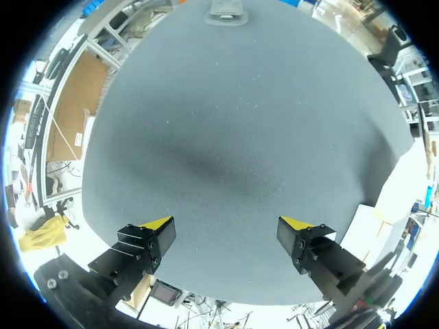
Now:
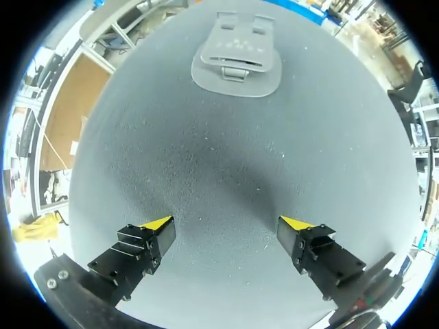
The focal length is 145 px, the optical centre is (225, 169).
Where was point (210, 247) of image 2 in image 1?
[224, 79]
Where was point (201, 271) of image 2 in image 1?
[218, 100]
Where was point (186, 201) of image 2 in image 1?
[207, 59]
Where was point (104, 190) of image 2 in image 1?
[147, 72]
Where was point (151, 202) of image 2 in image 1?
[185, 64]
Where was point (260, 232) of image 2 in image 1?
[252, 70]
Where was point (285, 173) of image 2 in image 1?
[258, 47]
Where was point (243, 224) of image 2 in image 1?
[241, 65]
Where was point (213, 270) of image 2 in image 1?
[227, 97]
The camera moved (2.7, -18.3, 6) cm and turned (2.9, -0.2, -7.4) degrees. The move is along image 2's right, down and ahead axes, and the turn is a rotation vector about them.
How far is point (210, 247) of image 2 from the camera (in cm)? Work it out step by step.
Match in image 1: (224, 79)
Lens distortion: too large to triangulate
Estimated depth ~ 11.6 cm
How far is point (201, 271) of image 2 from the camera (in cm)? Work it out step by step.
Match in image 1: (218, 100)
Lens distortion: too large to triangulate
Estimated depth ~ 11.7 cm
